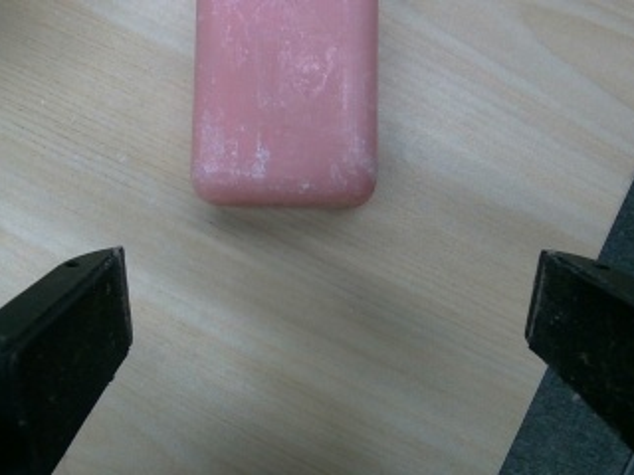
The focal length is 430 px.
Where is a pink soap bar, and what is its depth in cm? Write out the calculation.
Pixel: (284, 119)
Endpoints: (195, 102), (375, 102)
Size in the image = 375 - 195 = 180 px
Real size ≈ 4.9 cm
Depth = focal length * real size / size in the image = 430 * 4.9 / 180 = 11.7 cm
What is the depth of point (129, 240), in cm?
14.8
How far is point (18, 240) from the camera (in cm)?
14.9
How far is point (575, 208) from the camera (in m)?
0.144
